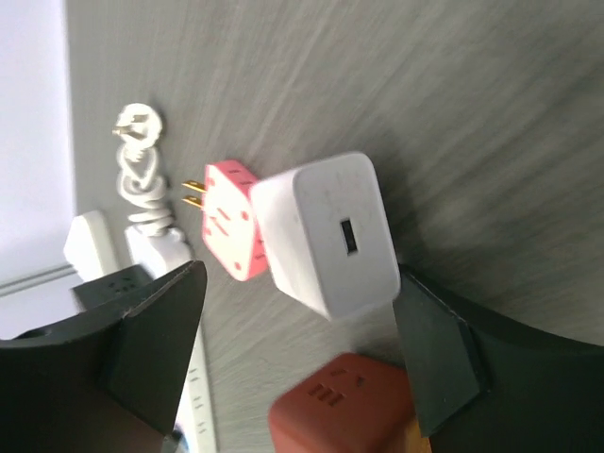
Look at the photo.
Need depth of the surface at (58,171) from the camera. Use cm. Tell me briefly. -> The camera is 61.4 cm from the surface at (58,171).
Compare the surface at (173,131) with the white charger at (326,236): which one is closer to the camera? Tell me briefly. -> Should be the white charger at (326,236).
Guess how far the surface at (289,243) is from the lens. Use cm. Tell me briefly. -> 13.4 cm or so.
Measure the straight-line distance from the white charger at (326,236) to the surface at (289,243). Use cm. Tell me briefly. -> About 1.9 cm.
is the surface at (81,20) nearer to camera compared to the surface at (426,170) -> no
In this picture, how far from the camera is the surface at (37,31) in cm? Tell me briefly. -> Depth: 40.5 cm.
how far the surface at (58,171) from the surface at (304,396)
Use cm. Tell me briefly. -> The distance is about 63.7 cm.
